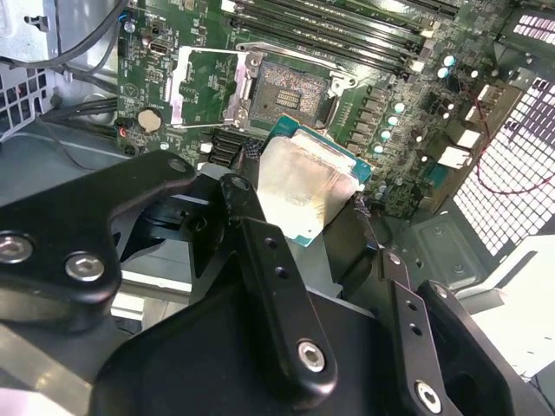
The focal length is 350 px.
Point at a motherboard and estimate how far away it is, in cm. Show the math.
Location: (376, 74)
Edges: (118, 109), (474, 109)
Apparent size = 474 − 118 = 356 px
Physical size ≈ 30.4 cm
Depth = focal length × physical size / apparent size = 350 × 30.4 / 356 = 29.9 cm
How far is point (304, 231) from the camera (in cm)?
15.1
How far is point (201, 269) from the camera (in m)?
0.104
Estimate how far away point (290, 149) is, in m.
0.136
